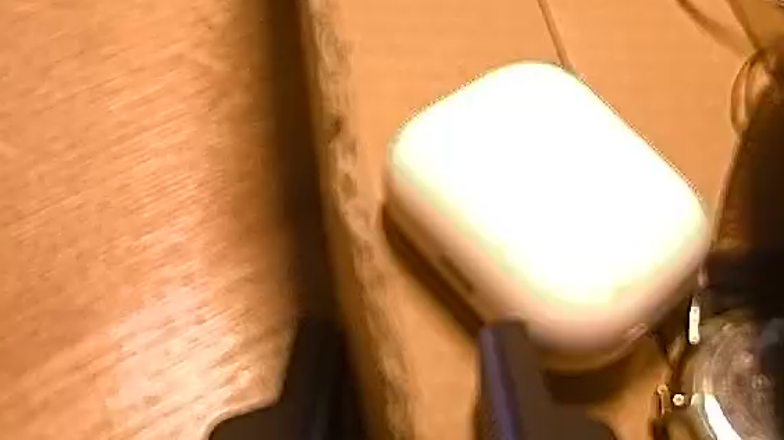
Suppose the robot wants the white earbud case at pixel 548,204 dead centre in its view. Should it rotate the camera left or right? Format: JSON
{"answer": "right"}
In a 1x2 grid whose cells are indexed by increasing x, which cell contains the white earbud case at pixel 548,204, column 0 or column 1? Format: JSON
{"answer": "column 1"}
